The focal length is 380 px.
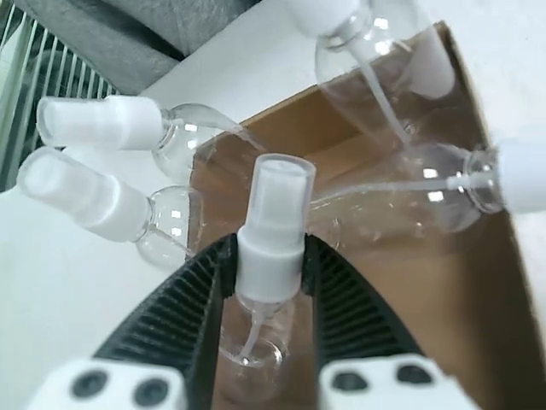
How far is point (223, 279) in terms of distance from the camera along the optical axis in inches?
4.78

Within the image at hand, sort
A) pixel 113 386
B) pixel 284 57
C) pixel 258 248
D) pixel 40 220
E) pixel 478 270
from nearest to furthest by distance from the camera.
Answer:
pixel 113 386 < pixel 258 248 < pixel 478 270 < pixel 284 57 < pixel 40 220

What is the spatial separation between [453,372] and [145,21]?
14.69 inches

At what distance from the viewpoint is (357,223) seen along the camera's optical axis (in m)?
0.21

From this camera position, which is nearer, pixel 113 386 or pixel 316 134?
pixel 113 386

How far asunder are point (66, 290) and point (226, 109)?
0.732 feet

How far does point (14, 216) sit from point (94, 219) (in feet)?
1.38

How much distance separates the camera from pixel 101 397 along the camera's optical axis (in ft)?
0.23

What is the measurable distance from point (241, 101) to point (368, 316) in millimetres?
232

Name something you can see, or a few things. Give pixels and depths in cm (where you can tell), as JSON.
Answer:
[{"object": "cardboard box", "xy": [478, 282], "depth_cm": 17.6}, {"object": "clear bottle", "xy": [278, 204]}]

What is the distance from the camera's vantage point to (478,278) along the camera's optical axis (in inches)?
6.96

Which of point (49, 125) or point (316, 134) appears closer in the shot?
point (49, 125)

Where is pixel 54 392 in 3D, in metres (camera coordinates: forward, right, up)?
(0.072, -0.043, -0.035)

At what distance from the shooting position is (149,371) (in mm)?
77

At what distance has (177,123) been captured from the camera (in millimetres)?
172

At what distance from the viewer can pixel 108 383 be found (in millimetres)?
74

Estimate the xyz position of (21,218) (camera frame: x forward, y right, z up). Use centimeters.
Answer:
(45.3, -30.4, -1.5)

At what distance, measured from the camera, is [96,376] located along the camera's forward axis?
7.6 centimetres
